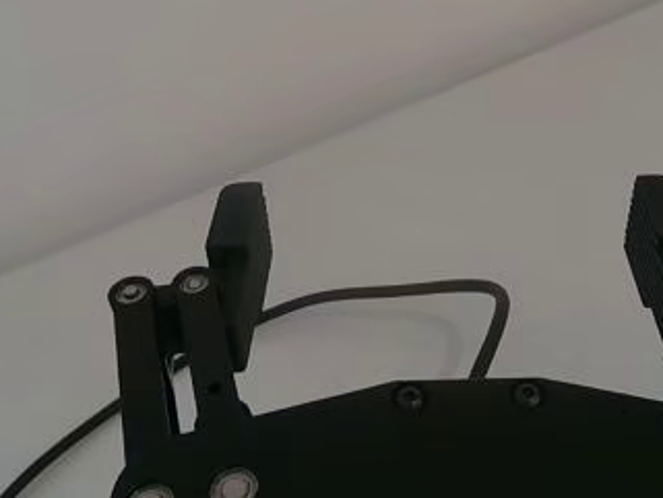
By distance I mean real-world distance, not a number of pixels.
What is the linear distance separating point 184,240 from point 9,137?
11.2 cm

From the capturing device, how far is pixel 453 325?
15.78 inches

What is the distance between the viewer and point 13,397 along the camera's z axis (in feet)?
1.444

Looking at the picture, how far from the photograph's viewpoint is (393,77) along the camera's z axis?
0.487 m

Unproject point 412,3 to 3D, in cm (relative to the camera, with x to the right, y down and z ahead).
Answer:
(4.8, -14.6, 46.9)

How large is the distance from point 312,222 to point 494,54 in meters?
0.160

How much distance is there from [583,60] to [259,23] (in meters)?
0.244

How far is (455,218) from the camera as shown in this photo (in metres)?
0.460

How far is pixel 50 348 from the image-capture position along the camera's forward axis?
18.05 inches

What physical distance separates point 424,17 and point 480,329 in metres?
0.197

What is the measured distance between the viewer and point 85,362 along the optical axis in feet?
1.466

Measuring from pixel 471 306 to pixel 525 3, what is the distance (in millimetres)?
213

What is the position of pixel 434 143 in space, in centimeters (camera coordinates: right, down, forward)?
(6.6, -6.7, 51.1)

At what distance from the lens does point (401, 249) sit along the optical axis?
17.69 inches

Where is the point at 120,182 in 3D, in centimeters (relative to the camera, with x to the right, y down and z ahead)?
(-11.3, -3.7, 45.3)

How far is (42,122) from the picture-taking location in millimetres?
423

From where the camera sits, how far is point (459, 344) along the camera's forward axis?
389mm

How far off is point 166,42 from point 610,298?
0.856ft
